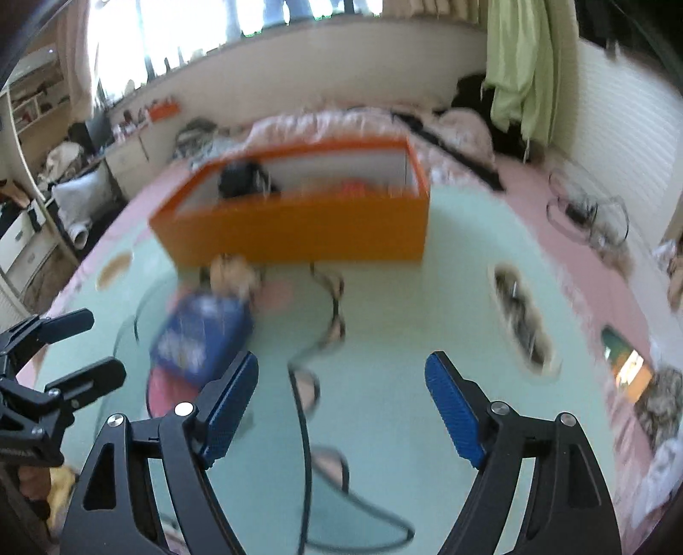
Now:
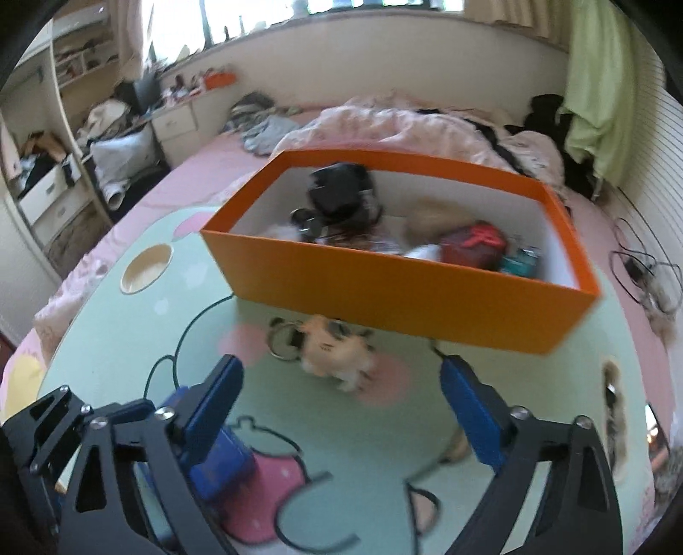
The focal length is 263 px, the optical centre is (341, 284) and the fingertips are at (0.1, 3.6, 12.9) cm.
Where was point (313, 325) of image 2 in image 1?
[214, 261]
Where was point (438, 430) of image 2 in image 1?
[314, 324]
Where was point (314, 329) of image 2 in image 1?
[216, 265]
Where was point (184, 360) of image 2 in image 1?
[142, 321]
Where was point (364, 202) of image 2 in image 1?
[253, 180]
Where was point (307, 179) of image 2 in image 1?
[218, 176]
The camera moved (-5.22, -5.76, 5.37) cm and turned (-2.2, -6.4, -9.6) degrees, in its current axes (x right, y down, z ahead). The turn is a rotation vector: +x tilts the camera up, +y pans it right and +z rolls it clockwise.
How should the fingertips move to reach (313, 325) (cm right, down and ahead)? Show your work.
In image 1: (214, 261)
Lens distortion: small
Corrected for the turn = (214, 261) rotated by (2.2, 6.4, 9.6) degrees = (254, 234)
Disparity in y = 234 - 325 = -91 px
Pixels from centre = 234 - 284 = -50 px
Depth = (focal length × move down - pixels from centre × move ahead) / disparity = (263 × (-5.76) - (-50) × 5.37) / (-91) = (-1514.88 - (-268.5)) / (-91) = -1246.38 / (-91) = 13.7 cm
Right of the camera = (x - centre x) × depth / focal length = (313 - 341) × 13.7 / 263 = -1.5 cm
Down from the camera = (y - centre y) × depth / focal length = (325 - 284) × 13.7 / 263 = 2.1 cm
From the fingertips = (right, down, depth) - fingertips = (-1.5, 2.1, 13.7) - (0.1, 3.6, 12.9) = (-1.6, -1.5, 0.8) cm
Between the fingers? maybe
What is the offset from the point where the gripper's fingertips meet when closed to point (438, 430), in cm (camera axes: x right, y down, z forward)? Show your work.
In image 1: (314, 324)
Lens distortion: too large to triangulate
Depth by eye ≈ 11.3 cm
Right of the camera ≈ 5.0 cm
Down from the camera ≈ 7.5 cm
From the fingertips = (right, down, depth) - fingertips = (5.0, 7.5, 11.3) - (0.1, 3.6, 12.9) = (4.9, 3.9, -1.6) cm
Between the fingers? no
